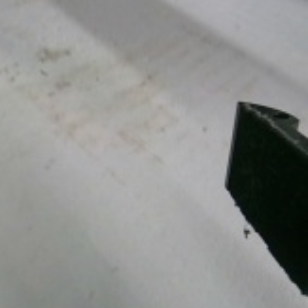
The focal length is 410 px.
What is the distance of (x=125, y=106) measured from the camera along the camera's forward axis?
0.740ft

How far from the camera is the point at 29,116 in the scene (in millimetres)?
213

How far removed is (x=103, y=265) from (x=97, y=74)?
12.1 centimetres

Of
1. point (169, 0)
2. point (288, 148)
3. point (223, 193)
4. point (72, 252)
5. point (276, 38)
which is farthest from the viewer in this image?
point (169, 0)

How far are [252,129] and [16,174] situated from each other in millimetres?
118

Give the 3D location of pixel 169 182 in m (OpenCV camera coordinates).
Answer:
(0.006, 0.013, 0.195)

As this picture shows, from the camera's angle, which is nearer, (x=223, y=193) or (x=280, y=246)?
(x=280, y=246)

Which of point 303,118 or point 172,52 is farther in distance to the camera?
point 172,52

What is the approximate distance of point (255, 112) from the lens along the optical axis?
0.109 metres

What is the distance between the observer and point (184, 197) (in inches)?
7.50

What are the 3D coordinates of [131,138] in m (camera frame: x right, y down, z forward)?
(-0.012, -0.008, 0.210)

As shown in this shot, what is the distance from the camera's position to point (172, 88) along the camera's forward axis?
0.787ft

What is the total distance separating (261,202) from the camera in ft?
0.342

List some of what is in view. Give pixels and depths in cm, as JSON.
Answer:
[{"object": "scuffed white board", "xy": [80, 106], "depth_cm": 22.2}]

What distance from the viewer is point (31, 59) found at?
24.4cm

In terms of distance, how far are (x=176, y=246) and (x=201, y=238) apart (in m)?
0.011

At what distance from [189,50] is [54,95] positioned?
0.304 ft

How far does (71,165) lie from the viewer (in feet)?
0.638
